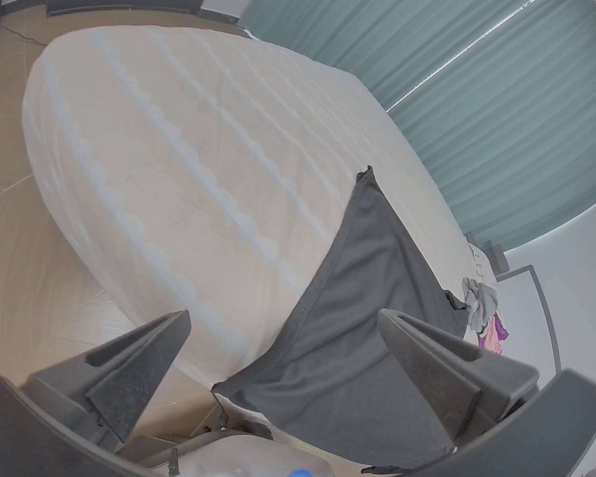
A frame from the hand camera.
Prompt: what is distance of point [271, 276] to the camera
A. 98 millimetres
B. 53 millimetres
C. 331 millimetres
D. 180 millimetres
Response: D

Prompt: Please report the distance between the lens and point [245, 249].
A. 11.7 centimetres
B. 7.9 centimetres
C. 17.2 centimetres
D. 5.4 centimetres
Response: C

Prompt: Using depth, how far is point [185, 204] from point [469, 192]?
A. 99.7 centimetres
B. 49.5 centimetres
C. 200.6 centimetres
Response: C

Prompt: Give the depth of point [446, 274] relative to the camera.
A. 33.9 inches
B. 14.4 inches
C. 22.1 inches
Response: C

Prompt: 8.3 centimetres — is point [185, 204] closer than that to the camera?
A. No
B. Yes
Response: A

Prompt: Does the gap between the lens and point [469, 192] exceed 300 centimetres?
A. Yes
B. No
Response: B

